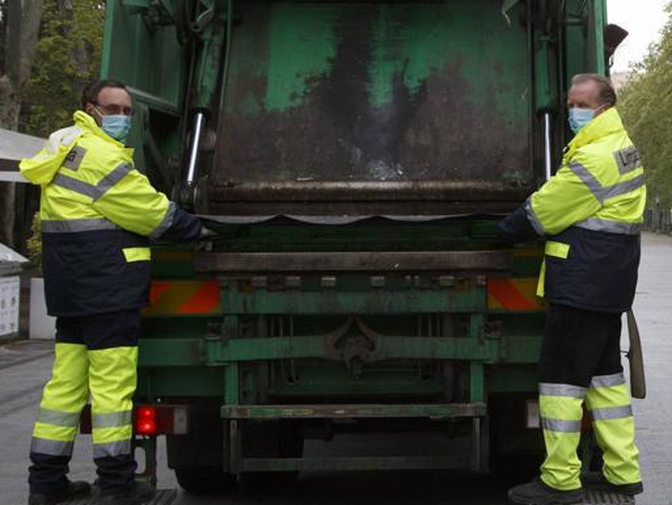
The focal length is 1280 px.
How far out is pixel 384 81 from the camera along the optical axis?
6.07 m

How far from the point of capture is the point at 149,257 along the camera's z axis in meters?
5.20

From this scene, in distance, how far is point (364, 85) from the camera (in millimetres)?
6058

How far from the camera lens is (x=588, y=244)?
498cm

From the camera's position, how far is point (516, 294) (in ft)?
17.1

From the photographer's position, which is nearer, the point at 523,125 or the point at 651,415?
the point at 523,125

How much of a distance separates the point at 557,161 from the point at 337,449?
258 cm

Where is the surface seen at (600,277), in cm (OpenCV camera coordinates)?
(103, 10, 497)

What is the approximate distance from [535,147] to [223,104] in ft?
4.79

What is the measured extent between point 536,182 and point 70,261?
2.09m

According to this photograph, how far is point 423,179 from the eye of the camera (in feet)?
19.3

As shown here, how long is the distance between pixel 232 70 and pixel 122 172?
1184 mm

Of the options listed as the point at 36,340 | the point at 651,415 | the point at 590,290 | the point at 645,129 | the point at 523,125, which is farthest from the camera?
the point at 645,129

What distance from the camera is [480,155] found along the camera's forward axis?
5.89m

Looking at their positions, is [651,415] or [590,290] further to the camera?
[651,415]

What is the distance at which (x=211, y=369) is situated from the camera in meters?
5.26

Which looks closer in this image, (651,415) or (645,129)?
(651,415)

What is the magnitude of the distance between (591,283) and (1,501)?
10.2 feet

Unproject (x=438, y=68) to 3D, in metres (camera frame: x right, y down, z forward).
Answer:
(0.48, -0.87, 6.05)

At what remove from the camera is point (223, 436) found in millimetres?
5562

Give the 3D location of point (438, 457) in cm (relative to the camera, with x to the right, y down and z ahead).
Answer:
(42, 83, 520)

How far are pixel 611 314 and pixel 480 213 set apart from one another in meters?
0.72

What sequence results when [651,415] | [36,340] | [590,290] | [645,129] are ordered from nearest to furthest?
[590,290] < [651,415] < [36,340] < [645,129]
